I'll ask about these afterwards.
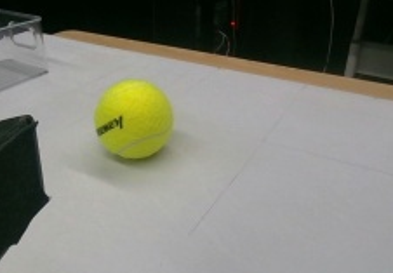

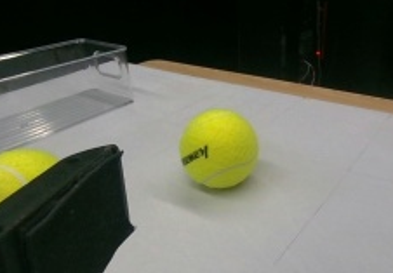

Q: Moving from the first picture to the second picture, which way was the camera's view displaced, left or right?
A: Left.
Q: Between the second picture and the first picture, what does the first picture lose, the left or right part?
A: Left.
